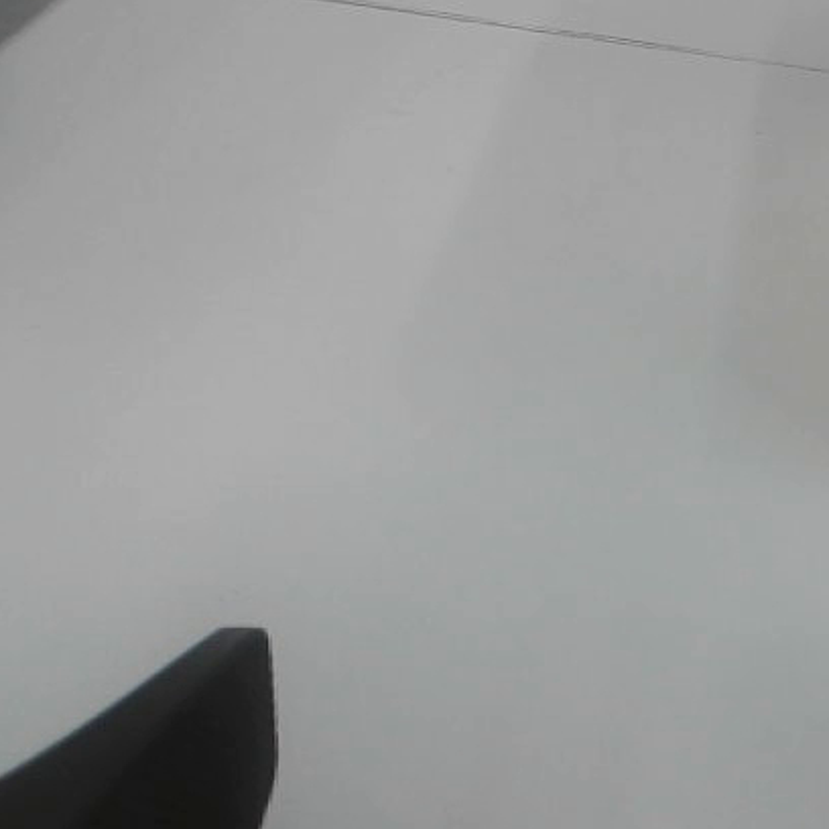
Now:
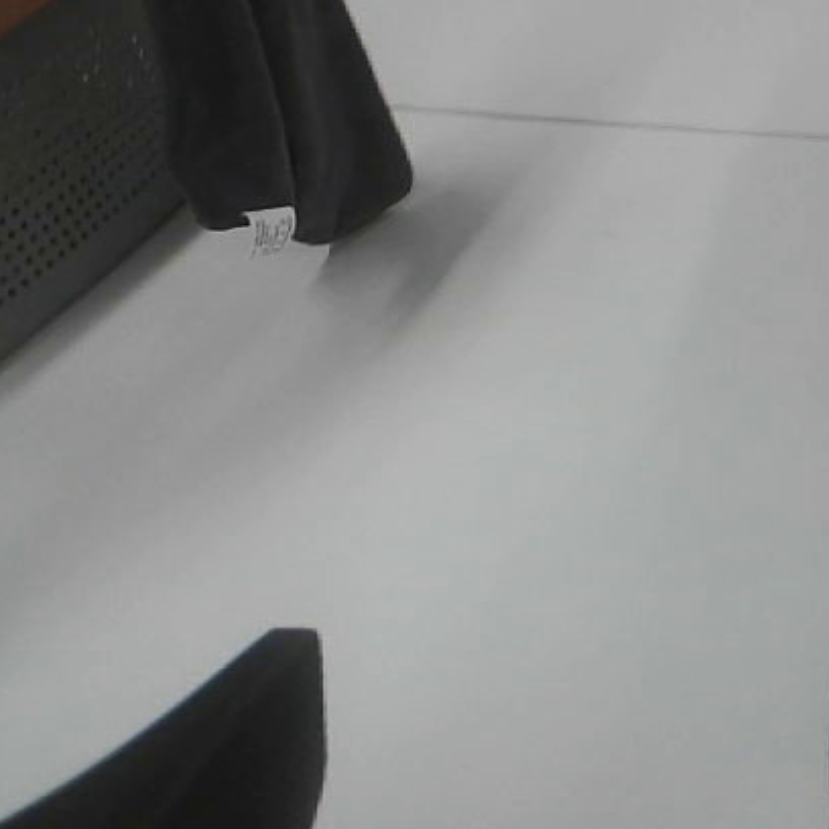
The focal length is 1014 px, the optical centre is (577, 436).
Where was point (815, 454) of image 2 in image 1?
[593, 308]
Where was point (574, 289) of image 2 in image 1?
[370, 158]
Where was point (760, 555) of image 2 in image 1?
[540, 391]
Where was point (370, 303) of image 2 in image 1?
[158, 159]
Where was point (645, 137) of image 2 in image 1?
[445, 26]
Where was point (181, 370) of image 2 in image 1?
out of view
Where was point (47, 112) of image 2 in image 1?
out of view
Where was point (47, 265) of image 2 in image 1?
out of view
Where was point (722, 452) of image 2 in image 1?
[509, 304]
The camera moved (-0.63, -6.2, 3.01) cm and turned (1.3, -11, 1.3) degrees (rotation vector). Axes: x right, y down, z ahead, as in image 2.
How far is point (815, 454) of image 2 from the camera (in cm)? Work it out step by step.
In image 1: (593, 308)
Lens distortion: small
Without the rotation = (593, 308) rotated by (-1.3, 11, -1.3) degrees = (788, 326)
Parallax in y = 326 - 454 = -128 px
Pixels from centre = 326 - 436 = -110 px
Depth = (focal length · move down - pixels from centre · move ahead) / parallax = (1014 · (-6.2) - (-110) · 3.01) / (-128) = (-6286.8 - (-331.1)) / (-128) = -5955.7 / (-128) = 46.5 cm
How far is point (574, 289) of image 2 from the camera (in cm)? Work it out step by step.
In image 1: (370, 158)
Lens distortion: small
Without the rotation = (370, 158) rotated by (-1.3, 11, -1.3) degrees = (562, 191)
Parallax in y = 191 - 289 = -98 px
Pixels from centre = 191 - 436 = -245 px
Depth = (focal length · move down - pixels from centre · move ahead) / parallax = (1014 · (-6.2) - (-245) · 3.01) / (-98) = (-6286.8 - (-737.45)) / (-98) = -5549.35 / (-98) = 56.6 cm
